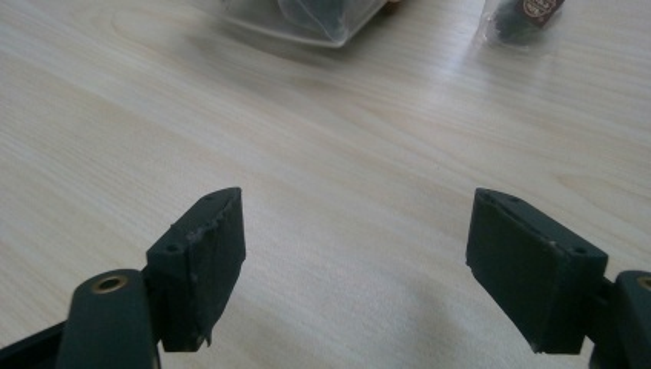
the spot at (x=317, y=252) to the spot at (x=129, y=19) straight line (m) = 0.22
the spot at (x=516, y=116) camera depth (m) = 0.17
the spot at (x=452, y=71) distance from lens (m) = 0.19
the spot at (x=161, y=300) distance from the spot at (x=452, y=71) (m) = 0.19
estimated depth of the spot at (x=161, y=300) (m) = 0.07
